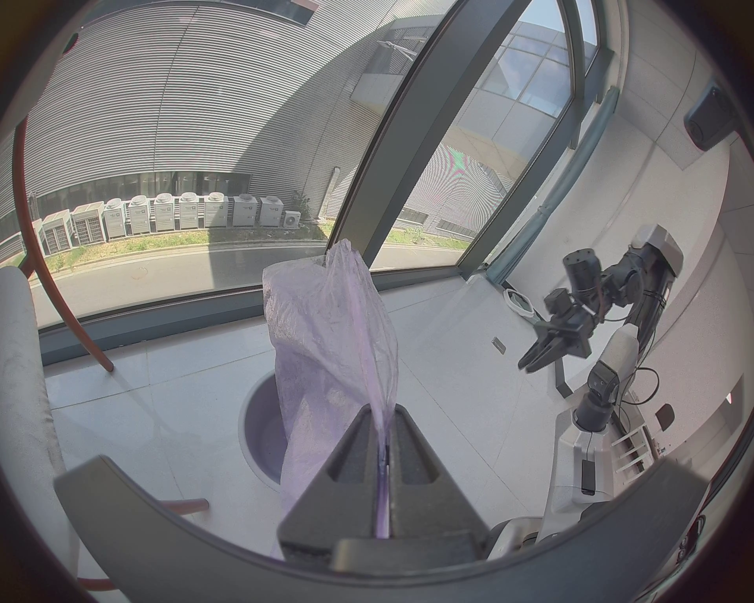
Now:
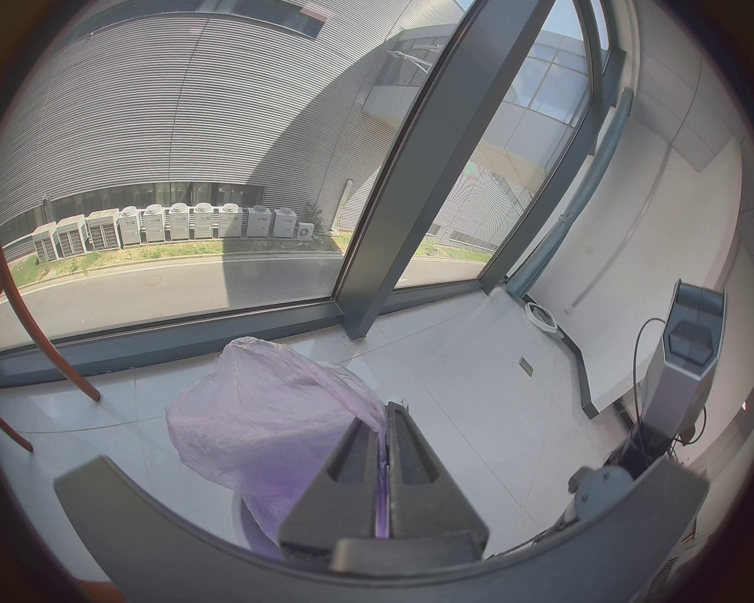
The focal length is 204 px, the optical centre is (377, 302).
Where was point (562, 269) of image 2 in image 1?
[542, 257]
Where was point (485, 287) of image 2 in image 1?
[464, 273]
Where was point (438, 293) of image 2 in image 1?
[416, 276]
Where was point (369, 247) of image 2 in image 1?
[349, 233]
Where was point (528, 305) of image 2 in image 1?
[506, 291]
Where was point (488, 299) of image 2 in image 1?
[468, 285]
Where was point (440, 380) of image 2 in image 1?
[414, 352]
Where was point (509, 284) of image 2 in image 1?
[488, 271]
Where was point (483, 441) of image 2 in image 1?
[453, 406]
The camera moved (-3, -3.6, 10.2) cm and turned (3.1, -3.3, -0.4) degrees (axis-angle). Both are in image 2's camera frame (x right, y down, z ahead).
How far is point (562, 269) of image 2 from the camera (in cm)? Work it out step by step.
Same point in image 1: (542, 257)
Lens distortion: too large to triangulate
Depth ≈ 193.0 cm
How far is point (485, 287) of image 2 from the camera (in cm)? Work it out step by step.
Same point in image 1: (464, 273)
Lens distortion: too large to triangulate
Depth ≈ 169.4 cm
